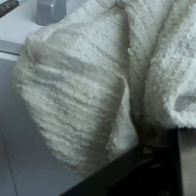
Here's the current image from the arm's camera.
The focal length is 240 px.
(1) Along the viewing direction, how far away is point x=185, y=124? Roughly is fine.
Solution: 0.11 meters
(2) What's the depth to point x=193, y=38? Roughly is fine.
Solution: 0.11 meters
(3) So how far is point x=193, y=38 from point x=185, y=124? Roughly is fine.
Solution: 0.04 meters
